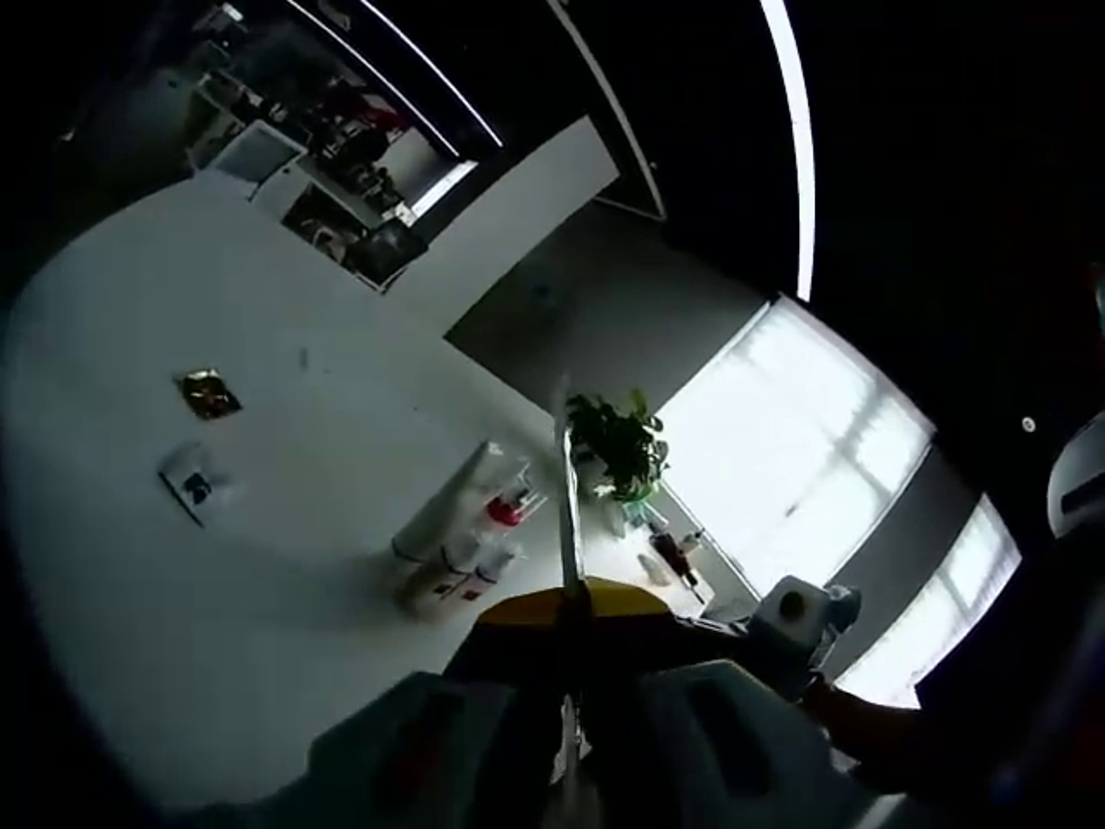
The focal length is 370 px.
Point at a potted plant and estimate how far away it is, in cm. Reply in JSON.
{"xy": [612, 439], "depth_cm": 109.9}
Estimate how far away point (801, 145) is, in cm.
105.8
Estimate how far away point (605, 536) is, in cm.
98.8
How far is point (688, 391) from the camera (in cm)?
265.3
